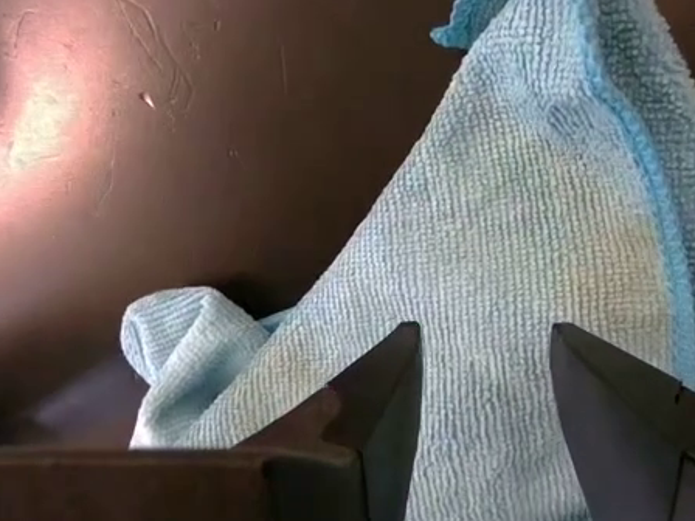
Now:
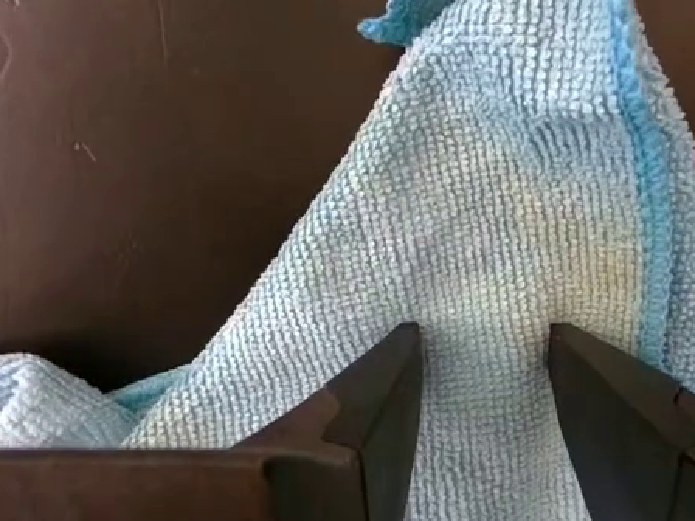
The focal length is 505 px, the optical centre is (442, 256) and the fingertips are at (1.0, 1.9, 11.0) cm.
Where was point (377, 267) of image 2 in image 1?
[437, 222]
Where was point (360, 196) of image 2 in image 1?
[427, 163]
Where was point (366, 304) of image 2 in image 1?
[424, 253]
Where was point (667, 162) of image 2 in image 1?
[656, 139]
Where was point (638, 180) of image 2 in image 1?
[633, 153]
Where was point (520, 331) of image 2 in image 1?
[552, 285]
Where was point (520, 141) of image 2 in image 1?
[544, 123]
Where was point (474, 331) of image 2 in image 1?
[513, 285]
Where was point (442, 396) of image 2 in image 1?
[481, 342]
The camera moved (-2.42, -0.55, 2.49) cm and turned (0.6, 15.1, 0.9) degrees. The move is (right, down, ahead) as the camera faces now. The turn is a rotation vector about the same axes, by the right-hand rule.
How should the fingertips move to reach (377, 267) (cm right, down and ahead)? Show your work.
Same point in image 1: (437, 222)
Lens distortion: small
With the camera's turn undone = (437, 222) rotated by (-0.6, -15.1, -0.9) degrees = (300, 227)
Shift in x = 300 - 377 = -77 px
Pixels from centre = 300 - 442 = -142 px
Depth = (focal length * move right - pixels from centre * move ahead) / shift = (505 * (-2.42) - (-142) * 2.49) / (-77) = (-1222.1 - (-353.58)) / (-77) = -868.52 / (-77) = 11.3 cm
Right of the camera = (x - centre x) * depth / focal length = (377 - 442) * 11.3 / 505 = -1.5 cm
Down from the camera = (y - centre y) * depth / focal length = (267 - 256) * 11.3 / 505 = 0.2 cm
From the fingertips = (right, down, depth) - fingertips = (-1.5, 0.2, 11.3) - (1.0, 1.9, 11.0) = (-2.5, -1.7, 0.3) cm
Between the fingers? maybe
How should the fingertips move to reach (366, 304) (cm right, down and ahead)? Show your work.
Same point in image 1: (424, 253)
Lens distortion: small
With the camera's turn undone = (424, 253) rotated by (-0.6, -15.1, -0.9) degrees = (286, 260)
Shift in x = 286 - 366 = -80 px
Pixels from centre = 286 - 442 = -156 px
Depth = (focal length * move right - pixels from centre * move ahead) / shift = (505 * (-2.42) - (-156) * 2.49) / (-80) = (-1222.1 - (-388.44)) / (-80) = -833.66 / (-80) = 10.4 cm
Right of the camera = (x - centre x) * depth / focal length = (366 - 442) * 10.4 / 505 = -1.6 cm
Down from the camera = (y - centre y) * depth / focal length = (304 - 256) * 10.4 / 505 = 1.0 cm
From the fingertips = (right, down, depth) - fingertips = (-1.6, 1.0, 10.4) - (1.0, 1.9, 11.0) = (-2.6, -0.9, -0.6) cm
Between the fingers? maybe
